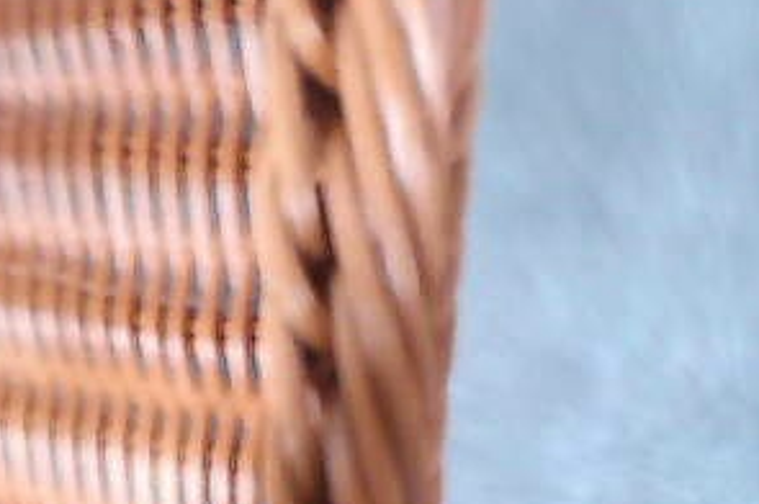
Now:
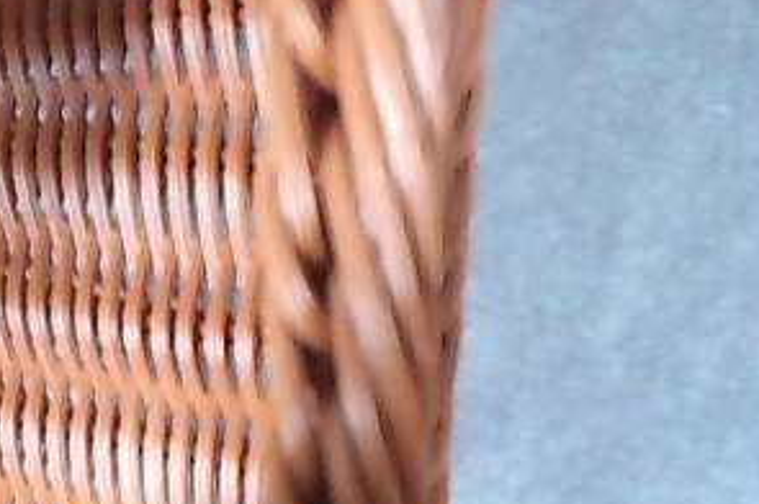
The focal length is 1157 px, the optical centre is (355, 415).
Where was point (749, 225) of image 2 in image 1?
out of view
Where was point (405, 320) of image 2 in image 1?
moved
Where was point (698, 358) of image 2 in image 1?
out of view
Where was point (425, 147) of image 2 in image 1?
moved
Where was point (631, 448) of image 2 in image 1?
out of view
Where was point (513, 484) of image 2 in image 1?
out of view
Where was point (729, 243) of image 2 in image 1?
out of view
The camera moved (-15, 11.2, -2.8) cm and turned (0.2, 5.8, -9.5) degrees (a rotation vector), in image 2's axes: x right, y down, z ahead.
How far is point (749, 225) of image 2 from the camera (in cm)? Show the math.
In image 1: out of view, so can't triangulate
Depth: about 29.1 cm
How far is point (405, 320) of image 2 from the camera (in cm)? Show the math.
In image 1: it moved, so can't triangulate
Depth: about 9.3 cm
